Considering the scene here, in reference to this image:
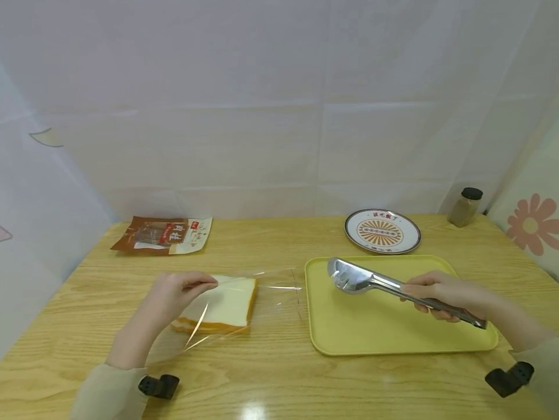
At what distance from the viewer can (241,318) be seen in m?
0.46

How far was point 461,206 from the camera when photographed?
658mm

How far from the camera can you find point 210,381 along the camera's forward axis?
405 millimetres

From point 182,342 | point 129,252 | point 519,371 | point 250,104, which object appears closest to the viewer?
point 519,371

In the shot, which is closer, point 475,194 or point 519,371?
point 519,371

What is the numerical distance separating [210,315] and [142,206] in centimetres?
38.1

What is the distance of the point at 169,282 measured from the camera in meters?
0.38

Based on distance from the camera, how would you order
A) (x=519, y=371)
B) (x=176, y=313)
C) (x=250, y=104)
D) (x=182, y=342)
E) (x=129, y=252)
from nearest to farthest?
1. (x=519, y=371)
2. (x=176, y=313)
3. (x=182, y=342)
4. (x=250, y=104)
5. (x=129, y=252)

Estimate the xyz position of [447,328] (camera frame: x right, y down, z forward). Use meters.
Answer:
(0.282, 0.219, 0.451)

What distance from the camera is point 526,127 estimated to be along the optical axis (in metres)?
0.58

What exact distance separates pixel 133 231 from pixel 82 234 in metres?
0.10

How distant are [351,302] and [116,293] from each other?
1.427 feet

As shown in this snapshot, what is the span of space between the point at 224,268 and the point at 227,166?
0.24m

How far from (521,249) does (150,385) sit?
77.3 centimetres

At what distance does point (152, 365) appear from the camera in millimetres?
427

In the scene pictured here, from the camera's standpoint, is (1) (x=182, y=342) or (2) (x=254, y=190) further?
(2) (x=254, y=190)

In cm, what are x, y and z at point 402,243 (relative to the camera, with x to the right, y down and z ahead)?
(28.0, 8.5, 61.9)

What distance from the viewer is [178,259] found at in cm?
60.7

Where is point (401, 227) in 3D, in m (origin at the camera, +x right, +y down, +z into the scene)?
(0.303, 0.047, 0.673)

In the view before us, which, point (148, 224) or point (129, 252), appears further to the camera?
point (148, 224)

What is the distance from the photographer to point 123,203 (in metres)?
0.68

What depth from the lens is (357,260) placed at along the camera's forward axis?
0.57 metres

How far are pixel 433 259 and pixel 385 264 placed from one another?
11.5cm
